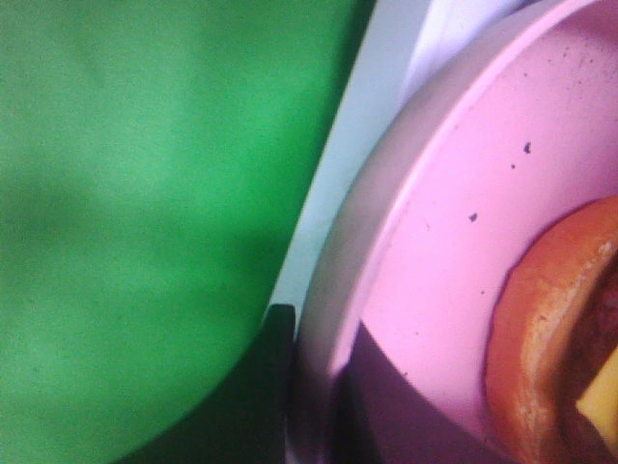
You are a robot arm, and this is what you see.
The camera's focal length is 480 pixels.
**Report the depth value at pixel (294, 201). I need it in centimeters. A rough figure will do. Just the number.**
18

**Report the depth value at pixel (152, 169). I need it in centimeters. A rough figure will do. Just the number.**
15

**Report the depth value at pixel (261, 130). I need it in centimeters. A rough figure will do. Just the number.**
16

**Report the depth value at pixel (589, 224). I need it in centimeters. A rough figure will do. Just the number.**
15

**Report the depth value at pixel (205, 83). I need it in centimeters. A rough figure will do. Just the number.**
15

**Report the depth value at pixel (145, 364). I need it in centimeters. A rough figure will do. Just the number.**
16

